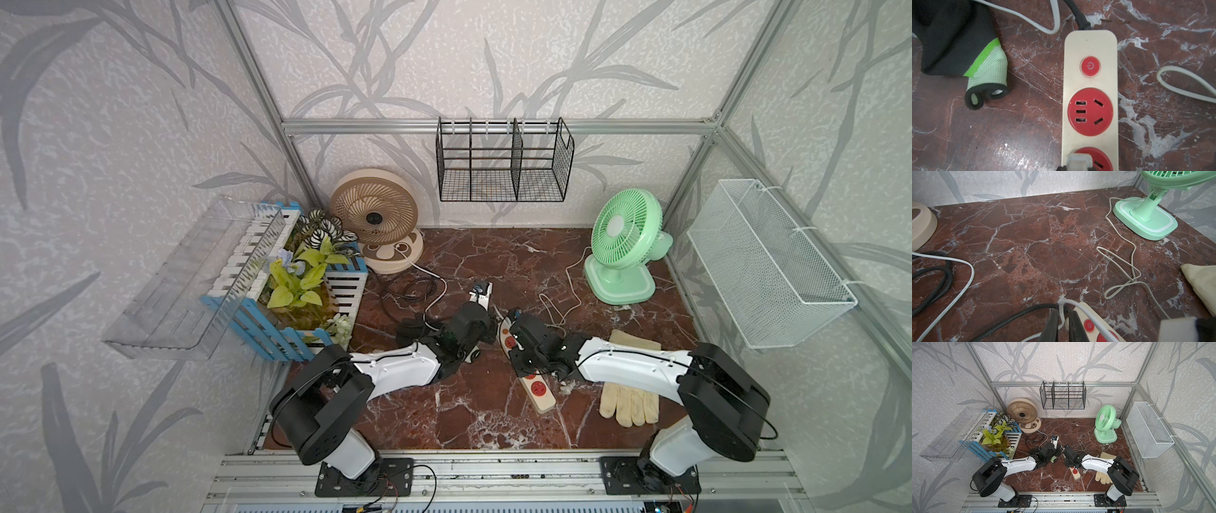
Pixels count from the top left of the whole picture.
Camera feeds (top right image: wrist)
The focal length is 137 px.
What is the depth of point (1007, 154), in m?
0.144
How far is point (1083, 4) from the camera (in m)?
0.153
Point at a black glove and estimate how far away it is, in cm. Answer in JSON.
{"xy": [949, 25], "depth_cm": 14.0}
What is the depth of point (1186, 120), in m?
0.134
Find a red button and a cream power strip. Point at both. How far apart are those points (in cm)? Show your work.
Red button: pixel (1090, 66), depth ≈ 11.6 cm
Cream power strip: pixel (1090, 45), depth ≈ 11.7 cm
Gap in the image plane ≈ 1.7 cm
Depth gap = 11.7 − 11.6 = 0.1 cm
Distance = √(gap in the image plane² + depth gap²) = √(1.7² + 0.1²) = 1.7 cm
